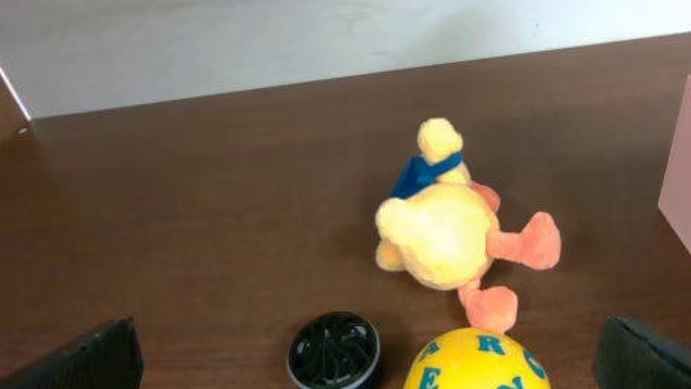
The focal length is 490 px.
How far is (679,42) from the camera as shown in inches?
20.87

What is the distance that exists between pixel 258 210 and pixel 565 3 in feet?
1.392

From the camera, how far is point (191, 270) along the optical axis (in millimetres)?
380

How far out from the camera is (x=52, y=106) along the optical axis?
27.38 inches

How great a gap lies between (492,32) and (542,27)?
6.0 cm

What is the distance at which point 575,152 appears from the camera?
1.326 feet

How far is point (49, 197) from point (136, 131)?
5.12 inches

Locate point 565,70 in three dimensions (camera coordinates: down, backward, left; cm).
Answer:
(-14.0, -52.7, -24.9)

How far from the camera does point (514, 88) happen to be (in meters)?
0.514

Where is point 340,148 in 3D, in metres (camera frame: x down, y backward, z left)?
(-0.047, -0.484, 0.005)

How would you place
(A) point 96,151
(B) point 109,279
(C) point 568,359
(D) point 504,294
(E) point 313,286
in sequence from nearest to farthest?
(C) point 568,359 → (D) point 504,294 → (E) point 313,286 → (B) point 109,279 → (A) point 96,151

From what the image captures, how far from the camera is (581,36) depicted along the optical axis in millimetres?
562

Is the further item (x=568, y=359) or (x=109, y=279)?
(x=109, y=279)

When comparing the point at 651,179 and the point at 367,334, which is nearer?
the point at 367,334

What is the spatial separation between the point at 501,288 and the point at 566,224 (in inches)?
3.51

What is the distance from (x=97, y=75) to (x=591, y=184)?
0.620 meters

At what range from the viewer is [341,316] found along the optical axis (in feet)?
0.934

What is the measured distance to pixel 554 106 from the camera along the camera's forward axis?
470 millimetres

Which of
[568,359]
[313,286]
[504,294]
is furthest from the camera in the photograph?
[313,286]

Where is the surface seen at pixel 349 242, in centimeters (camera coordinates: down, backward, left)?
(3.6, -37.0, -0.3)

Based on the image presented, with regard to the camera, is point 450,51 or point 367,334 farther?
point 450,51

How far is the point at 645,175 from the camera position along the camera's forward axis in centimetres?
36.4

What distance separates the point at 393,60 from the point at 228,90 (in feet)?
0.740
